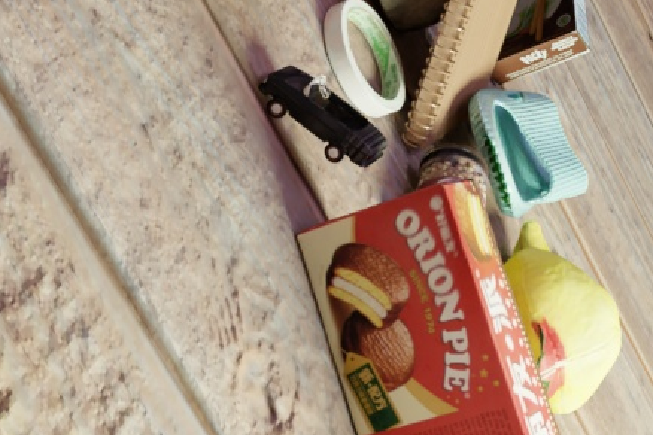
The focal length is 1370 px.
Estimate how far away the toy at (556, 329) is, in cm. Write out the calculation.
Edges: (529, 221), (587, 402)
Actual size parallel to the image plane: about 15.5 cm
Apparent size = sqrt((587 - 529)^2 + (402 - 221)^2) = 190 px
Distance = focal length * actual size / apparent size = 1370 * 15.5 / 190 = 111.8 cm
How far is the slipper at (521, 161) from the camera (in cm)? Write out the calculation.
Edges: (481, 89), (527, 212)
Actual size parallel to the image plane: about 11.7 cm
Apparent size = sqrt((527 - 481)^2 + (212 - 89)^2) = 131 px
Distance = focal length * actual size / apparent size = 1370 * 11.7 / 131 = 122.4 cm
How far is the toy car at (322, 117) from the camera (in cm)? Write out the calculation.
Edges: (267, 75), (378, 160)
Actual size parallel to the image plane: about 9.5 cm
Apparent size = sqrt((378 - 267)^2 + (160 - 75)^2) = 140 px
Distance = focal length * actual size / apparent size = 1370 * 9.5 / 140 = 93.0 cm
